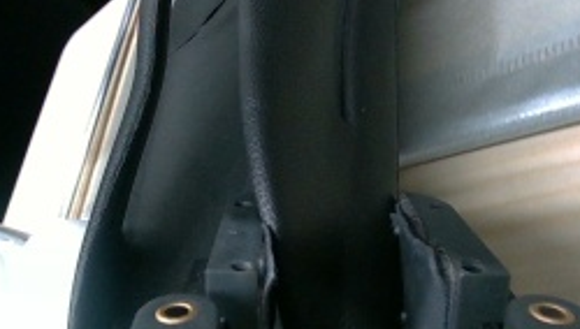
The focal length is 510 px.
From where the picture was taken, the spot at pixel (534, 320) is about 67 millimetres away.
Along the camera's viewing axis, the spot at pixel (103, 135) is 385 millimetres out.
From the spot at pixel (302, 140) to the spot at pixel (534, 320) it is 47 millimetres.
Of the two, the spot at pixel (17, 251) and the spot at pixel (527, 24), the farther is the spot at pixel (17, 251).
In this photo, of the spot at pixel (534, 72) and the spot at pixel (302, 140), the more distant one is the spot at pixel (534, 72).
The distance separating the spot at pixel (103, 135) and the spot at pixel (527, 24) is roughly 313 millimetres.
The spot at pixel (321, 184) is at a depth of 92 millimetres.
